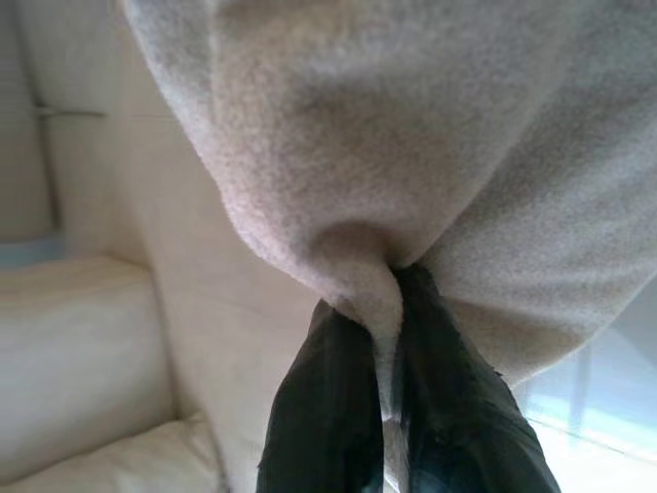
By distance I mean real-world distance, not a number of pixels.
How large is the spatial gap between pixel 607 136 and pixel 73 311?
0.876 metres

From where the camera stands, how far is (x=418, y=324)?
6.4cm

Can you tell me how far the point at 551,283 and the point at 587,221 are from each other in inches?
0.79

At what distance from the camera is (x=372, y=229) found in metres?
0.064

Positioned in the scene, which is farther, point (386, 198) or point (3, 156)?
point (3, 156)

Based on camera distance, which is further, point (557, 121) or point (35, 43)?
point (35, 43)

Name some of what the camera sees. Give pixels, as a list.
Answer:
- pillow [411,135]

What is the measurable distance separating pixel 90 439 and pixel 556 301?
0.945 metres

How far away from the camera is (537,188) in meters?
0.076

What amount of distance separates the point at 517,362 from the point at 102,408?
901 millimetres

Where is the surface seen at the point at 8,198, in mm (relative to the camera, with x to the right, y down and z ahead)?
(-689, -104, 887)

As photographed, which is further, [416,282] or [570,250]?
[570,250]

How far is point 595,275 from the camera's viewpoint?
0.324ft

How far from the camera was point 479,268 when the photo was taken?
9.1cm

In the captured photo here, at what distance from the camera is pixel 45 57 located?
2.705 feet

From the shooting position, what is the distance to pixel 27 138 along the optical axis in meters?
0.884

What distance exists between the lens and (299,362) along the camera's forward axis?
6.1 centimetres

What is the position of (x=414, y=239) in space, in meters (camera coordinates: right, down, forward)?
(0.013, -0.001, 0.068)
